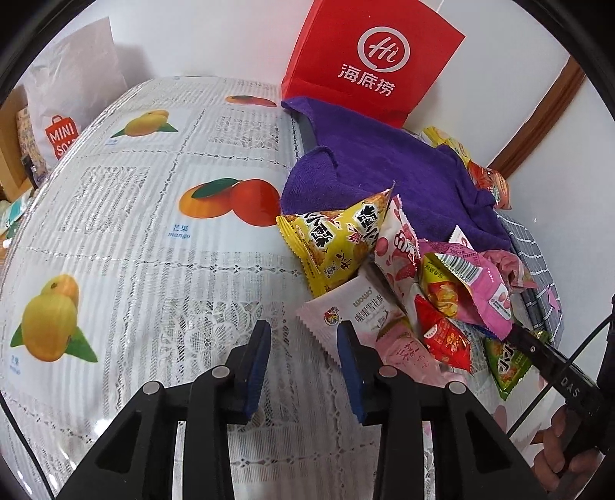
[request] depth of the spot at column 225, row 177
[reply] It's about 191 mm away.
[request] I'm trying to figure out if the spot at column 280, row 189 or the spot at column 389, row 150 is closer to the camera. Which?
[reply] The nearer one is the spot at column 280, row 189.
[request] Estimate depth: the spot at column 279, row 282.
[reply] That's 157 mm.
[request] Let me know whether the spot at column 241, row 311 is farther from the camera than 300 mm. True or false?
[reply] false
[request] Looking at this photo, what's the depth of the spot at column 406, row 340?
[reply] 140 mm, roughly.
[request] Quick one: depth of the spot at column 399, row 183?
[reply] The spot at column 399, row 183 sits about 280 mm away.
